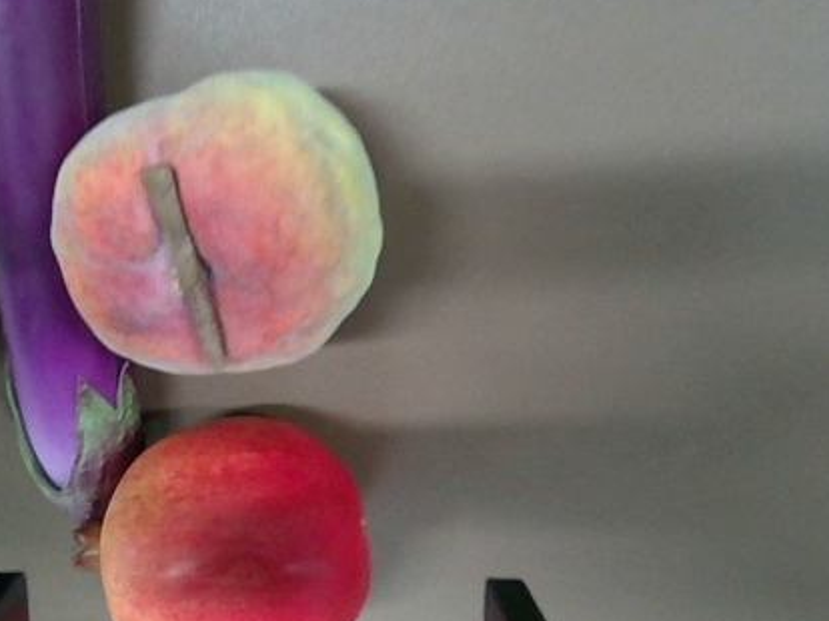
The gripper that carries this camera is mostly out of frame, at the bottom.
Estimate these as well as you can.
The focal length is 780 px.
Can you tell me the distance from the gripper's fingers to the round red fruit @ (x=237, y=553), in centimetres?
Measured from the fingertips, the round red fruit @ (x=237, y=553) is 3.3 cm away.
